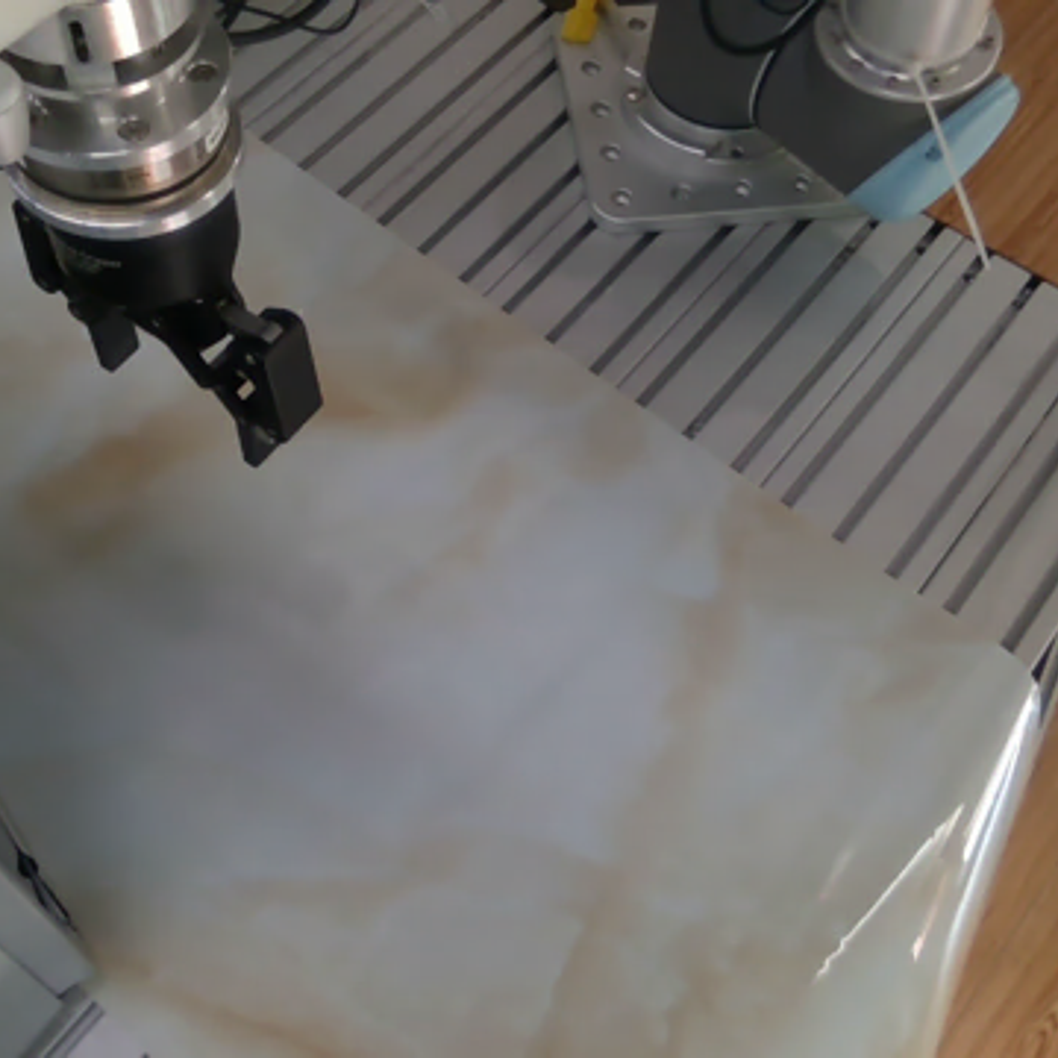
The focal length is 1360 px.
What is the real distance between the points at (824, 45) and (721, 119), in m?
0.14
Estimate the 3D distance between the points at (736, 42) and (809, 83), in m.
0.06
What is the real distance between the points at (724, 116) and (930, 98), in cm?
18.5
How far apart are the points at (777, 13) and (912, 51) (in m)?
0.12
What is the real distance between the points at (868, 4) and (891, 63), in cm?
4.0
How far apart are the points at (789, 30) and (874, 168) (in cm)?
10.9
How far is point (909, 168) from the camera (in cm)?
86.0
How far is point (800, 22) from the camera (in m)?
0.89
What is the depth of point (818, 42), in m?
0.86
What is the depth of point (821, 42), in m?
0.85
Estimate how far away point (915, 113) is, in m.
0.84
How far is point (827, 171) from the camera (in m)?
0.92
